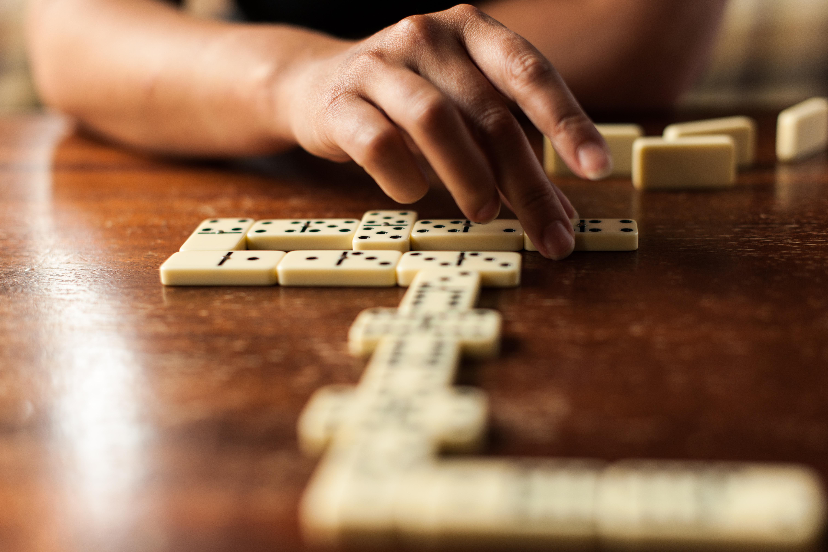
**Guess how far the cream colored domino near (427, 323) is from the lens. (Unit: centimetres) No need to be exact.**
38

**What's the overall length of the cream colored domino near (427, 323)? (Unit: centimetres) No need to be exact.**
5

